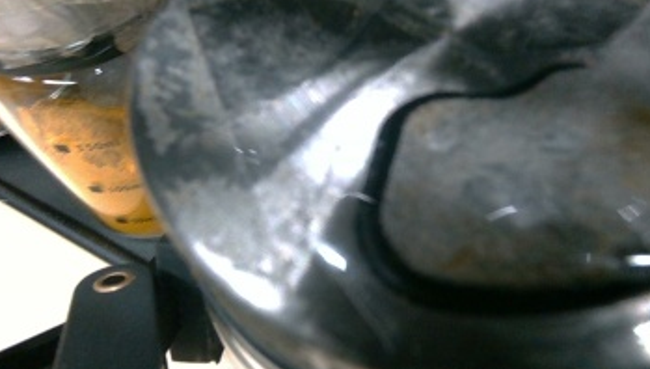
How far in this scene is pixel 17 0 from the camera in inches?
3.24

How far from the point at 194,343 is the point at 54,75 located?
0.232 feet

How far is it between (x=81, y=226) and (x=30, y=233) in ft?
0.096

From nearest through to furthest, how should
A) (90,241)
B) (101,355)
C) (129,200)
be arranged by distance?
(101,355), (129,200), (90,241)

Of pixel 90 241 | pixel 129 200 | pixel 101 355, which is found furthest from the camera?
pixel 90 241

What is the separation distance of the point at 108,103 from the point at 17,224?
0.367ft

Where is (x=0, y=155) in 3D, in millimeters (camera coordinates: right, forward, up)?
(-147, 187, 13)

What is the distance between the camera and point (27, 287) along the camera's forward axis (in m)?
0.164

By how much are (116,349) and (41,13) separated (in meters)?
0.071

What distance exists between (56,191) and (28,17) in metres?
0.113

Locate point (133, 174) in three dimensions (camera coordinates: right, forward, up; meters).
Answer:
(-0.060, 0.128, 0.003)

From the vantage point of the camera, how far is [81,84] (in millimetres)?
100

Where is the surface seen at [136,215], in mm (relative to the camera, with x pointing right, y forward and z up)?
(-66, 145, -11)

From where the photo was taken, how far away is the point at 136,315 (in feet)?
0.214

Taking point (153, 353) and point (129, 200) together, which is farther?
point (129, 200)

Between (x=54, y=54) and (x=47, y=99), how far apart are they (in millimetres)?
17

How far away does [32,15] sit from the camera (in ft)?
0.277

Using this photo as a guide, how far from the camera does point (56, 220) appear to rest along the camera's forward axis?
0.552 ft

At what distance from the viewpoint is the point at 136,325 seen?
63 millimetres

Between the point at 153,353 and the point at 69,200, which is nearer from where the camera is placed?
the point at 153,353

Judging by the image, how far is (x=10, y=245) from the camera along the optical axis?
17.4cm

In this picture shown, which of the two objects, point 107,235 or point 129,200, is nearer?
point 129,200

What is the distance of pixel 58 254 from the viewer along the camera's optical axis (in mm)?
172
